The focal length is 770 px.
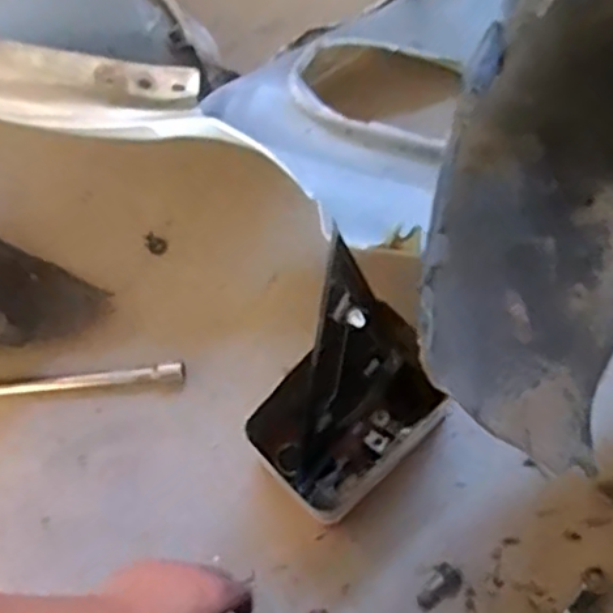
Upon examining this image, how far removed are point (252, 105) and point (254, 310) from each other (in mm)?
203

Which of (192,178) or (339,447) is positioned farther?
(192,178)

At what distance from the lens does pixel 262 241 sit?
2.678ft

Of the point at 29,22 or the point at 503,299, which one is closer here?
the point at 503,299

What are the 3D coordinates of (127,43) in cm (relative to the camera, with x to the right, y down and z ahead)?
(-18.4, -27.0, 79.9)

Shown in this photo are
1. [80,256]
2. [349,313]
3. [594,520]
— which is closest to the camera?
[349,313]

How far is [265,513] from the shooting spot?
71.7 cm

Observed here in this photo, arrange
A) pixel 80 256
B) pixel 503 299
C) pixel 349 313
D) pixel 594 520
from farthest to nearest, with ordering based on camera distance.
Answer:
pixel 80 256 → pixel 594 520 → pixel 349 313 → pixel 503 299

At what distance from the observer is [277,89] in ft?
2.404

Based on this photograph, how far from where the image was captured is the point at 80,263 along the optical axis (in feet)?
2.783

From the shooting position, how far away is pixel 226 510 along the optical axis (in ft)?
2.371

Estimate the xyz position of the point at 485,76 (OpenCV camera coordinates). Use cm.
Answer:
(9.1, -11.7, 39.4)

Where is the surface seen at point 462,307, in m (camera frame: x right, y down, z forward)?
(0.089, 0.001, 0.443)

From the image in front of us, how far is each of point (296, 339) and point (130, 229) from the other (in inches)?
9.07

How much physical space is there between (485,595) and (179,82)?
0.518 meters

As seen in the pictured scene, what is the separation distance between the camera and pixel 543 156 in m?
0.479

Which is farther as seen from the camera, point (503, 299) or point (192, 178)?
point (192, 178)

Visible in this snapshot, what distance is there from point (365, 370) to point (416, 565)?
0.608 ft

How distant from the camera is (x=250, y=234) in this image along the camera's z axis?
822 mm

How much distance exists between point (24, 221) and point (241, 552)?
1.473 ft

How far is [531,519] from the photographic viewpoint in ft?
2.306

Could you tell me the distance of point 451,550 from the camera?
2.286 feet

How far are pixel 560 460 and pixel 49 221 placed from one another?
0.632m
